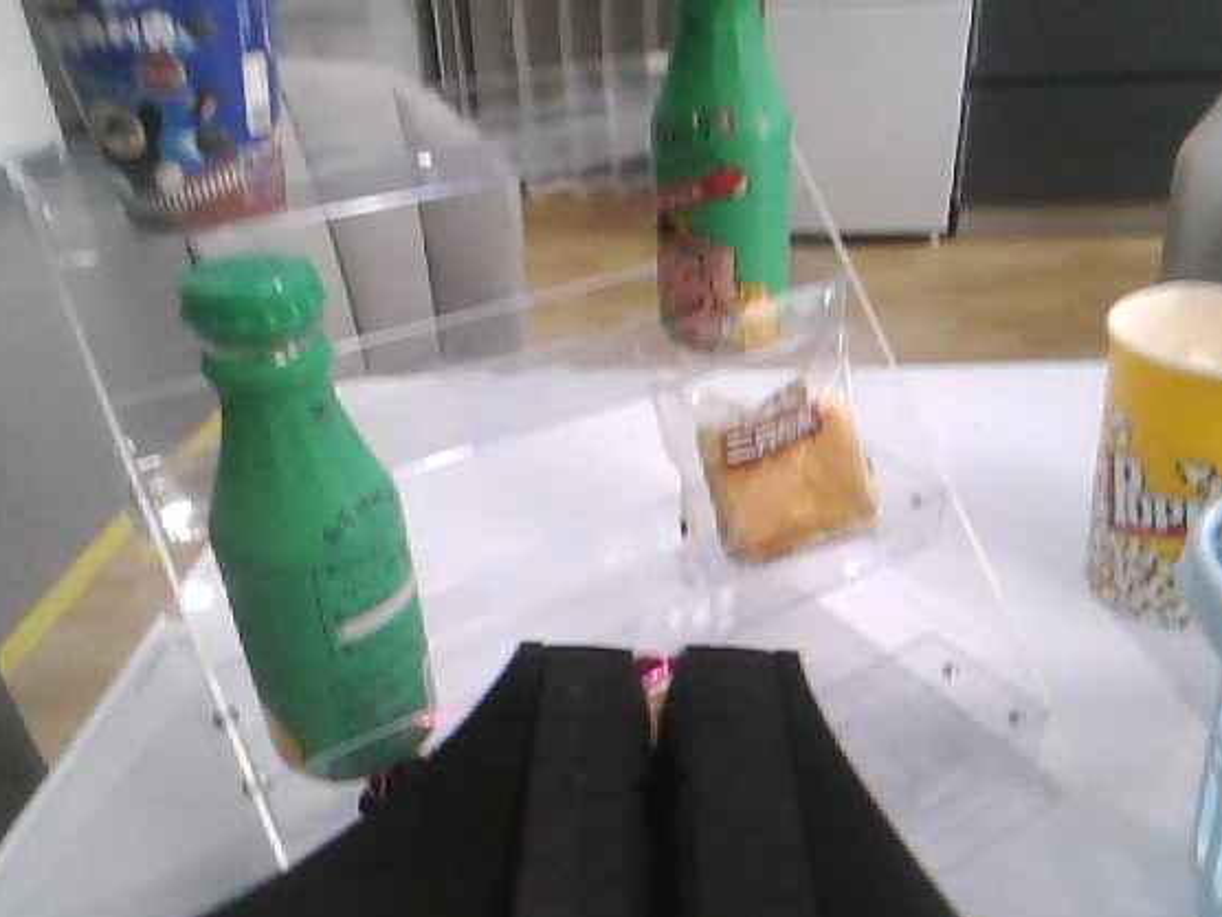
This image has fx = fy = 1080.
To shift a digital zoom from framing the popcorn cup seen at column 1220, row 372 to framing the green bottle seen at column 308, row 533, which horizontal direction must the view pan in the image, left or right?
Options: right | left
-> left
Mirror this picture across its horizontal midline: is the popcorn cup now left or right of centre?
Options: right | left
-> right
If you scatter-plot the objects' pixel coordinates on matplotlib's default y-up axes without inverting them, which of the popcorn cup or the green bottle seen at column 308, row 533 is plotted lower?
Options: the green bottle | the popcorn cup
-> the popcorn cup
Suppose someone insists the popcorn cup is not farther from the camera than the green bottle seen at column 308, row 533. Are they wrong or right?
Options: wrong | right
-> wrong
